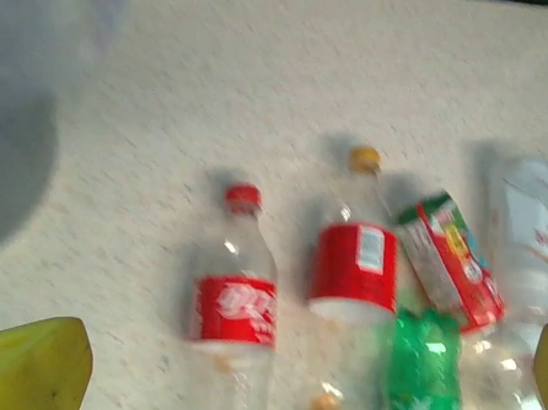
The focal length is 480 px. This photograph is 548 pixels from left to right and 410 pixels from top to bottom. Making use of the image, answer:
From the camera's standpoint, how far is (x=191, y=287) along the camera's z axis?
15.47 inches

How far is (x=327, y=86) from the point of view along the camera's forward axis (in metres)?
0.52

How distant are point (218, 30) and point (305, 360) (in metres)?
0.34

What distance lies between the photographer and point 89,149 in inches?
16.04

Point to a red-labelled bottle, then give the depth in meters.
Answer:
(234, 307), 0.336 meters

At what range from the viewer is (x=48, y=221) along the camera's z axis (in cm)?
37.7

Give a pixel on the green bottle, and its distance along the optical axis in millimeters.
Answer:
(422, 387), 367 millimeters

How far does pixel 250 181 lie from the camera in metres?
0.45

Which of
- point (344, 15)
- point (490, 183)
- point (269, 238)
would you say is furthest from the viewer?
point (344, 15)

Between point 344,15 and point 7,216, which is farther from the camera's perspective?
point 344,15

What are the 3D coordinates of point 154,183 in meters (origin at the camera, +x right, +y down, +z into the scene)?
(-0.102, -0.019, 0.415)

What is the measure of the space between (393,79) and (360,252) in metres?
0.27

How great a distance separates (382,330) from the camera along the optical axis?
39.7 cm

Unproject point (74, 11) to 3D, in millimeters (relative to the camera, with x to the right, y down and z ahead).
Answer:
(-64, -62, 152)

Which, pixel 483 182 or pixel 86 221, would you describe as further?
pixel 483 182

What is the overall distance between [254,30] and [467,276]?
1.094 ft

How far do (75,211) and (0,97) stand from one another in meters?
0.25

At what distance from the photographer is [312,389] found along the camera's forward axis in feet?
1.29

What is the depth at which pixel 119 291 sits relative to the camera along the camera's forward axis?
375mm
